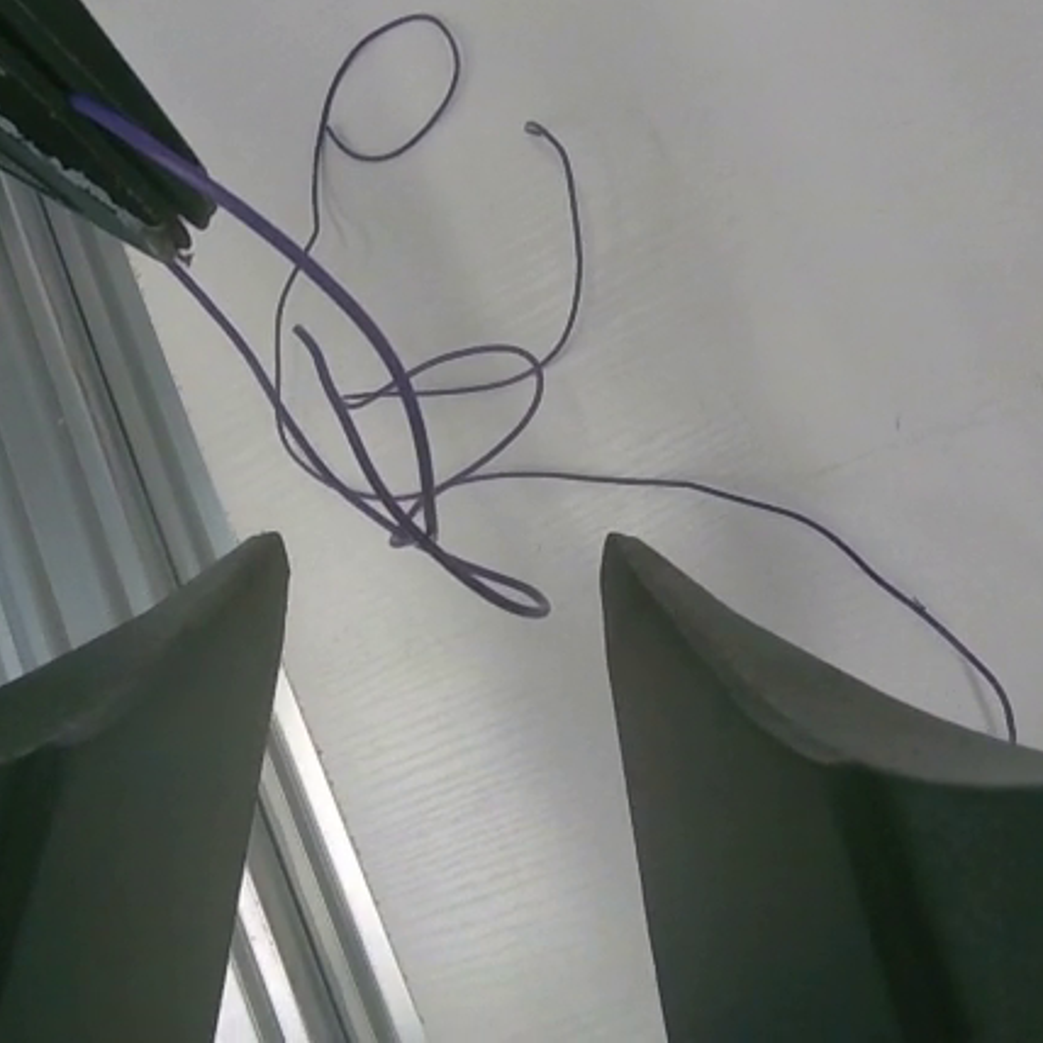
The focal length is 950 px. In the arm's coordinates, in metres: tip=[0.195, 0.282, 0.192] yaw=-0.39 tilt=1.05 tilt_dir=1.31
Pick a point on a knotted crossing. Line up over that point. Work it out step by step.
Knotted crossing: pixel (417, 522)
Where the gripper would land: (565, 598)
Gap right in the picture ≈ -0.052 m
Gap up in the picture ≈ 0.026 m
Picture right, in the arm's axes = (cos(yaw), sin(yaw)) = (cos(-0.39), sin(-0.39)) = (0.925, -0.380)
Picture up, in the arm's axes = (-sin(yaw), cos(yaw)) = (0.380, 0.925)
Move = gap right * picture right + gap up * picture up = -0.052 * (0.925, -0.380) + 0.026 * (0.380, 0.925) = (-0.038, 0.044) m
Target = tip + move = (0.195, 0.282) + (-0.038, 0.044) = (0.157, 0.326) m
Distance to move = sqrt((-0.038)^2 + 0.044^2) = 0.058 m
Lined up before moving (within 0.02 m)? 0.058 >= 0.02, so no
